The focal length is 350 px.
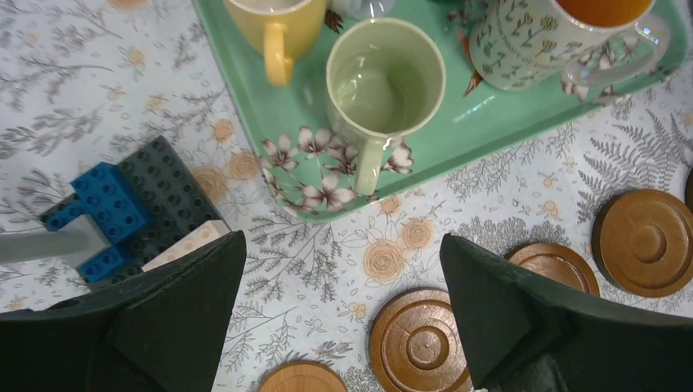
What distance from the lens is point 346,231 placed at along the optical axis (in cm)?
33.5

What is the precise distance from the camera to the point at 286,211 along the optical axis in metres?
0.332

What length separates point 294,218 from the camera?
1.089 ft

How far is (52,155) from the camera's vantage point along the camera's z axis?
1.041ft

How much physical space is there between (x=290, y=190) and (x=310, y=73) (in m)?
0.114

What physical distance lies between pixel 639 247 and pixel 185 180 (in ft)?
1.473

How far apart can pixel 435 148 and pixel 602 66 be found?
202mm

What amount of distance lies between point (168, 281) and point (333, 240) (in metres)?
0.247

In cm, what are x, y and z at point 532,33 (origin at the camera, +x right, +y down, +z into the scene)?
(13.8, -12.5, 26.0)

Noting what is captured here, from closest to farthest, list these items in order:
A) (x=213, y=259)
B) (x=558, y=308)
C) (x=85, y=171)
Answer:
(x=558, y=308) → (x=213, y=259) → (x=85, y=171)

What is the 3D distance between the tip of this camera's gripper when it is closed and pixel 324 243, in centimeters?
18.6

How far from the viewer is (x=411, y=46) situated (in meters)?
0.271

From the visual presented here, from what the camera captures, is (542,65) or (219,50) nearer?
(542,65)

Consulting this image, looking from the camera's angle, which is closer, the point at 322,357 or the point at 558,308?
the point at 558,308

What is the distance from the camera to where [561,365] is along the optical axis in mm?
68

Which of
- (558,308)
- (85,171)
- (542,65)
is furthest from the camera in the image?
(85,171)

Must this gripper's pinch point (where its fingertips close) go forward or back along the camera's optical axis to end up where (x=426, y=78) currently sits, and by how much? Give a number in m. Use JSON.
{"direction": "forward", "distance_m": 0.129}

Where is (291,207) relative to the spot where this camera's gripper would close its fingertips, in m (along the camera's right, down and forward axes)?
(-0.049, -0.011, 0.167)

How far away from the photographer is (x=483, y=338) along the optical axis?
10.6cm

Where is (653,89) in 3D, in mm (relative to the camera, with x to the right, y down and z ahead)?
(326, -118, 371)

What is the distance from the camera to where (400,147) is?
0.340m

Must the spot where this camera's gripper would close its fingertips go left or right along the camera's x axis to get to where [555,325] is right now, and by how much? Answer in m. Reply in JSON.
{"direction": "right", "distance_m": 0.044}

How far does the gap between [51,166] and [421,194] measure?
0.344 metres

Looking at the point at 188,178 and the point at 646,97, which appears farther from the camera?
the point at 646,97

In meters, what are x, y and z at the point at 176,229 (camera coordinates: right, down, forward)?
(-0.153, 0.027, 0.312)

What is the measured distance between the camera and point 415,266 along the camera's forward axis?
1.112ft
